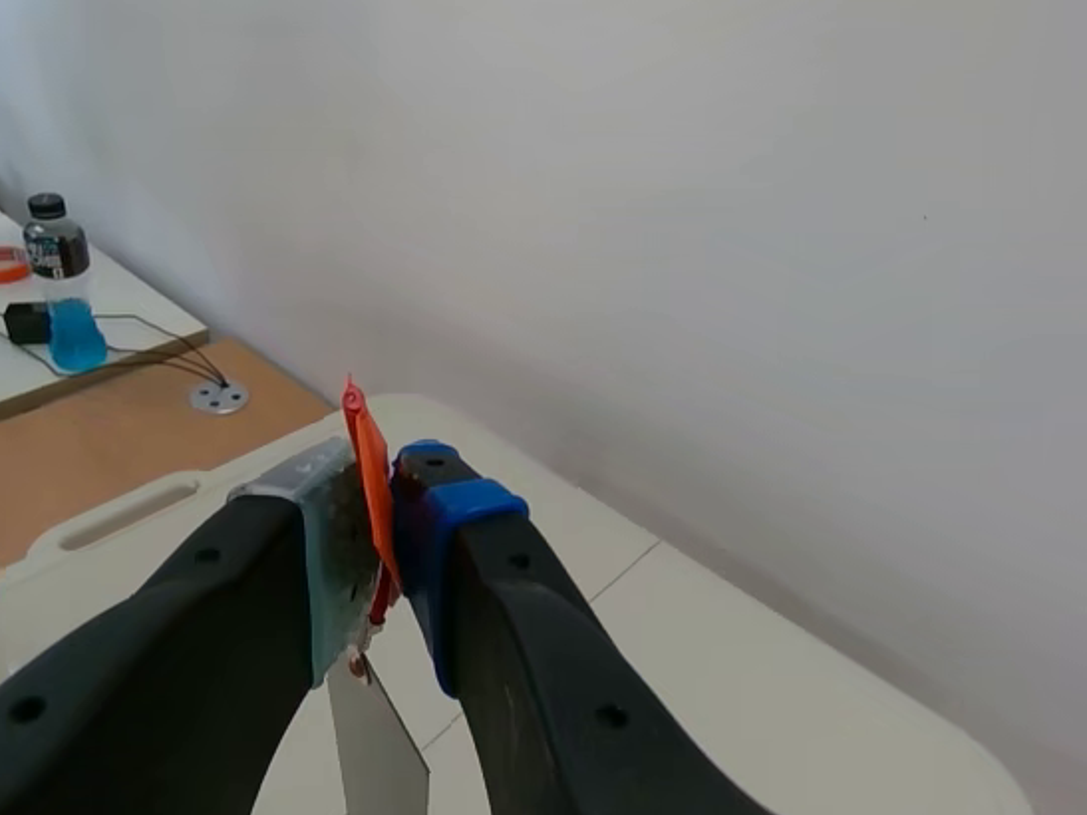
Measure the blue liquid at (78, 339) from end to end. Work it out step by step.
Actual span ≈ 9.4 cm
Edge pixels: (78, 299), (78, 370)
Span in pixels = 370 - 299 = 71 px
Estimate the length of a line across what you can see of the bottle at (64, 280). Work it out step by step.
Actual span ≈ 23.1 cm
Edge pixels: (45, 192), (84, 371)
Span in pixels = sqrt((84 - 45)^2 + (371 - 192)^2) = 183 px
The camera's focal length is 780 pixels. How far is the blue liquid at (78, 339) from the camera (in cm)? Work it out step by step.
Distance = focal length * actual span / span in pixels = 780 * 9.4 / 71 = 103.3 cm
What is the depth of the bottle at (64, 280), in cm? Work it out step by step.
Distance = focal length * actual span / span in pixels = 780 * 23.1 / 183 = 98.5 cm
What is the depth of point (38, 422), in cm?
95.2
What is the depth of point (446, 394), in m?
0.88
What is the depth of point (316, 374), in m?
1.04
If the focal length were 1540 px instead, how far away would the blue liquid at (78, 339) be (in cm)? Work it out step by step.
Distance = focal length * actual span / span in pixels = 1540 * 9.4 / 71 = 203.9 cm
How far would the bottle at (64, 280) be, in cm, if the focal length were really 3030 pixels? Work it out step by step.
Distance = focal length * actual span / span in pixels = 3030 * 23.1 / 183 = 382.5 cm
